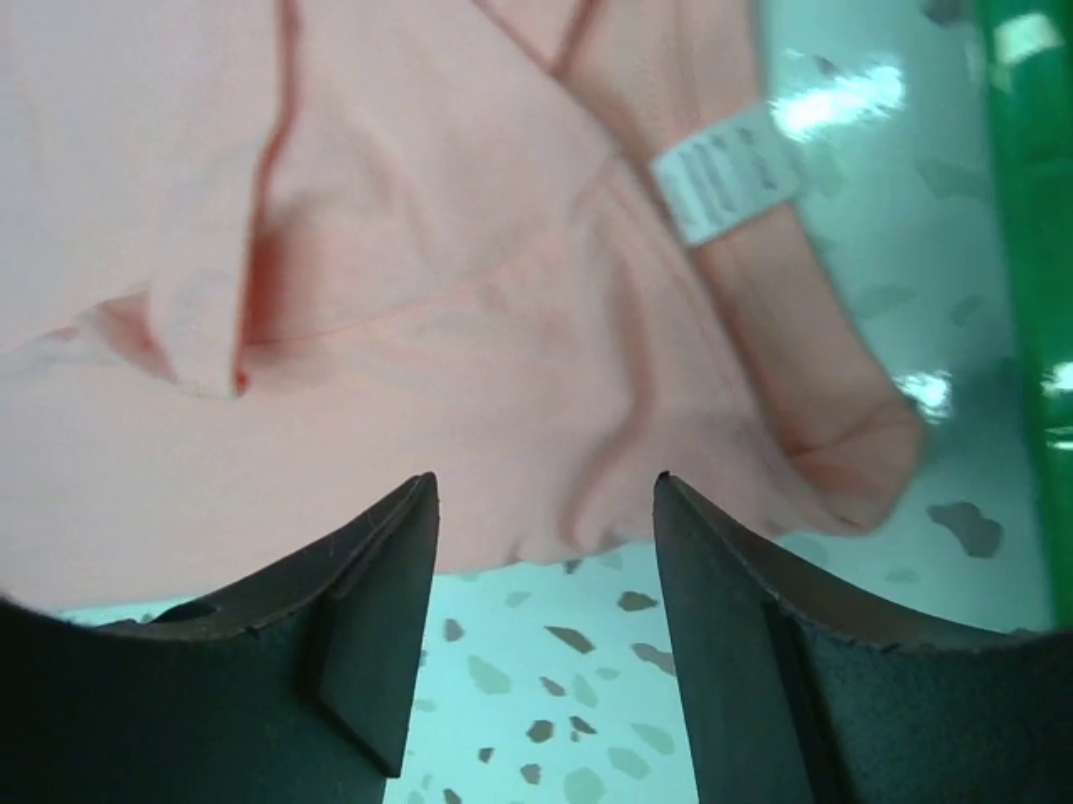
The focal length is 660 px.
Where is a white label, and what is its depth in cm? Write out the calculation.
Pixel: (731, 171)
Edges: (668, 205), (785, 143)
Size in pixels = sqrt((785 - 668)^2 + (205 - 143)^2) = 132 px
True size ≈ 3.3 cm
Distance from the camera = focal length * true size / size in pixels = 660 * 3.3 / 132 = 16.5 cm
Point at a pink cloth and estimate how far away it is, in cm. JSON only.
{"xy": [362, 260], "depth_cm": 22.6}
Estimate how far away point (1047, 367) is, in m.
0.150
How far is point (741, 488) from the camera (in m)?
0.195
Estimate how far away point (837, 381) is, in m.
0.176
